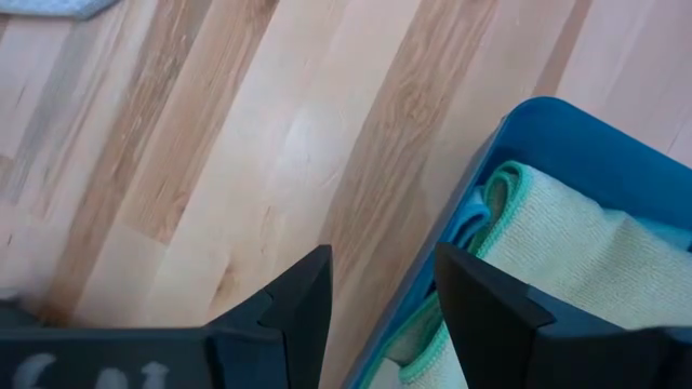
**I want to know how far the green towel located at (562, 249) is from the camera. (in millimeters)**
Approximately 172 millimeters

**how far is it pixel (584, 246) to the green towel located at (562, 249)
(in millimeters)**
Approximately 12 millimeters

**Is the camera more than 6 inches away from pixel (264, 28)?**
Yes

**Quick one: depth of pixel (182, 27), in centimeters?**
Approximately 24.0 centimeters

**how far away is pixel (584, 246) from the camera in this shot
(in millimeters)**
Approximately 174 millimeters

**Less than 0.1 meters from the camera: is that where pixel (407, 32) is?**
No

